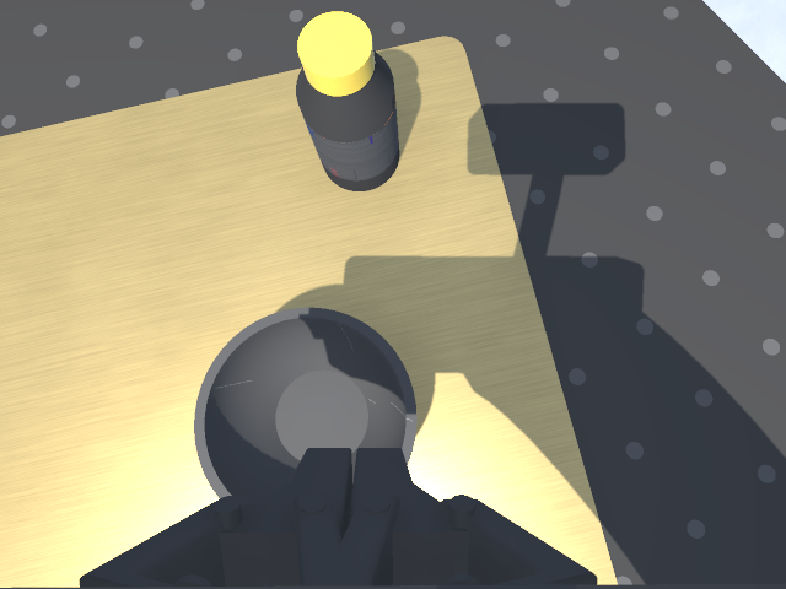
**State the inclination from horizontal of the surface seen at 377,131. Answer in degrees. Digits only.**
90

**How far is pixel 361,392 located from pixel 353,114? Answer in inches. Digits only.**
5

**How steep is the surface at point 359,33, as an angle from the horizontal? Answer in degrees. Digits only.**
0

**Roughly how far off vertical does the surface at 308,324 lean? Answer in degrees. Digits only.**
11

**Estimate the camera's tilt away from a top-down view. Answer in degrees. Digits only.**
12

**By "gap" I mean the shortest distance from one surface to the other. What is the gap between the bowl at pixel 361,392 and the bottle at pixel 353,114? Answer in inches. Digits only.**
3

